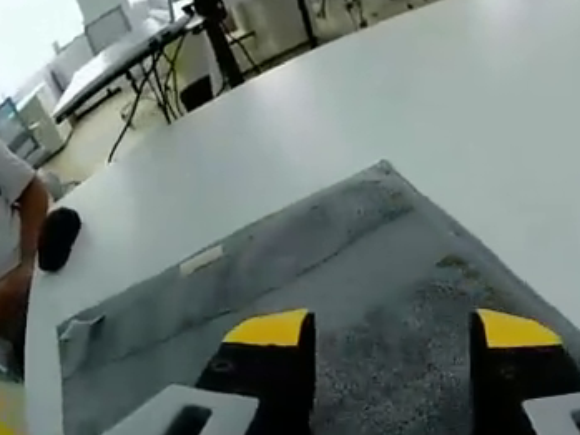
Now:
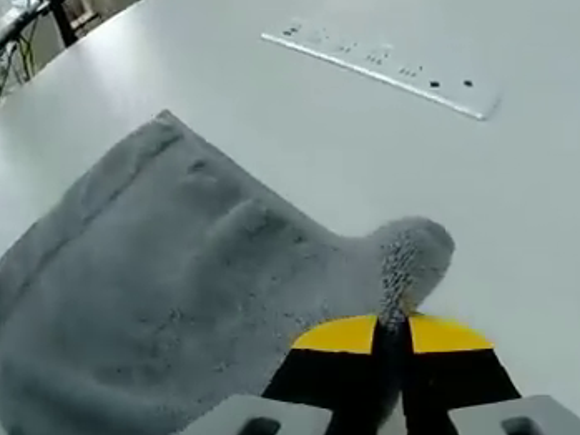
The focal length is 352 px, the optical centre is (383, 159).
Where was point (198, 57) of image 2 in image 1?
[527, 189]
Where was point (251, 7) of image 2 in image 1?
[565, 94]
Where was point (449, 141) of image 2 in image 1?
out of view
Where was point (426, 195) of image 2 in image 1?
out of view
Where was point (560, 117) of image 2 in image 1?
out of view
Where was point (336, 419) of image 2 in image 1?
on the gripper
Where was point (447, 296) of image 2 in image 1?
out of view
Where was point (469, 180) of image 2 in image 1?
out of view
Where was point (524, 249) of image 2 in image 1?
out of view
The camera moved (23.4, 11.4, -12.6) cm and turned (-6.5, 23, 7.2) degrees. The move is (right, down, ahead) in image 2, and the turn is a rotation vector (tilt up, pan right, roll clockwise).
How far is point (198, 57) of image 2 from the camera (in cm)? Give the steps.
Match in image 1: (527, 189)
Lens distortion: too large to triangulate
Depth by eye ≈ 38.3 cm
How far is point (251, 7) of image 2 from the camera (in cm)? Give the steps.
Match in image 1: (565, 94)
Lens distortion: too large to triangulate
Depth by eye ≈ 47.1 cm
